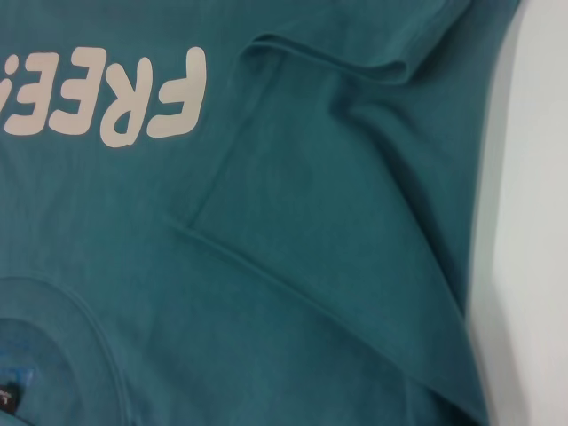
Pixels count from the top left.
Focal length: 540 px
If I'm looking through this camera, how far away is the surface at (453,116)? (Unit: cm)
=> 21.1
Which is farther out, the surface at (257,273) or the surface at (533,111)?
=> surface at (257,273)
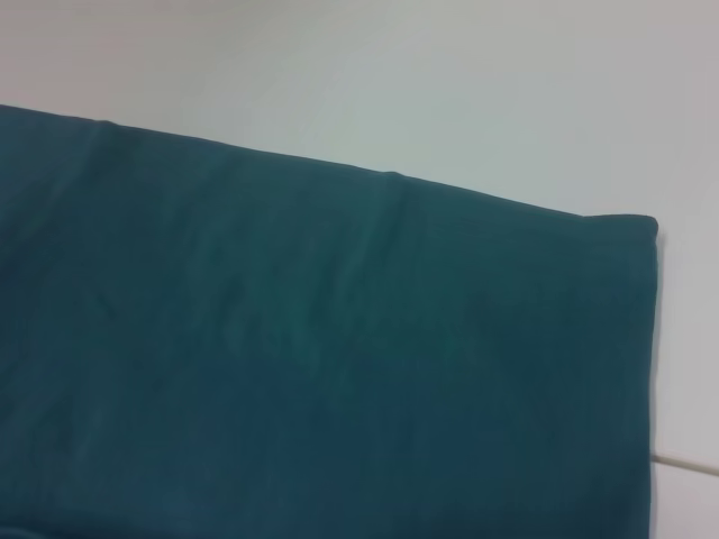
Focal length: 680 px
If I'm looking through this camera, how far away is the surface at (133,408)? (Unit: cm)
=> 31.3
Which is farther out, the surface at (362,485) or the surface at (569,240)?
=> surface at (569,240)
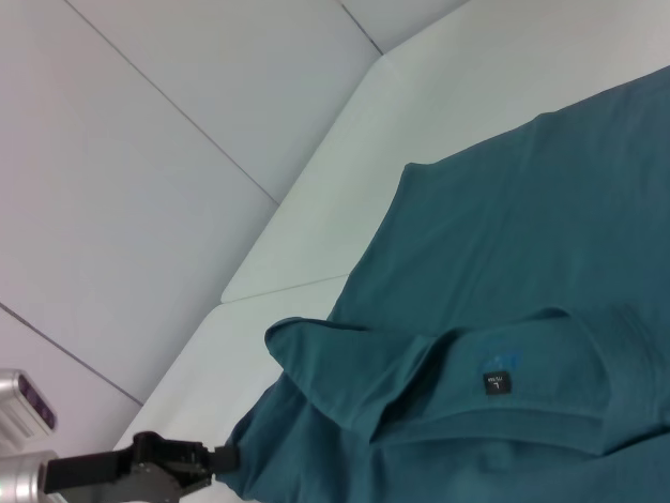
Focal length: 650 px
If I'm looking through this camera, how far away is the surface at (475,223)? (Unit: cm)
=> 57.7
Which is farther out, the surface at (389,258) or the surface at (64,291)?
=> surface at (64,291)
